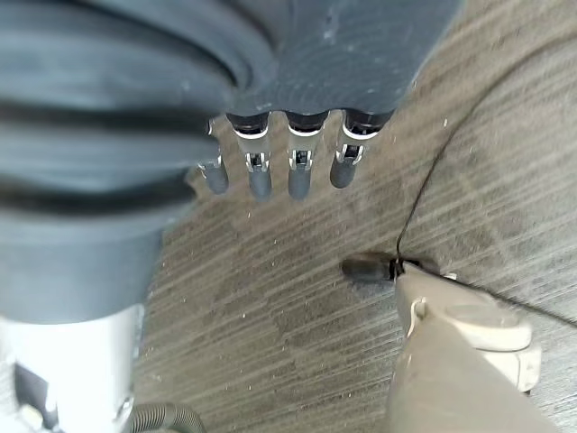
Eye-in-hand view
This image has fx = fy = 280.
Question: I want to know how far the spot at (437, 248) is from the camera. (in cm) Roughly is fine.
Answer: 59

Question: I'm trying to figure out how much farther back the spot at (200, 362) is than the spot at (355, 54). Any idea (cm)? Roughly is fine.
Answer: 70

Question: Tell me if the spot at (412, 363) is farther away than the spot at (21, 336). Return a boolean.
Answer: True

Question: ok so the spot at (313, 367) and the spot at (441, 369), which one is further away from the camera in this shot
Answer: spot at (313, 367)

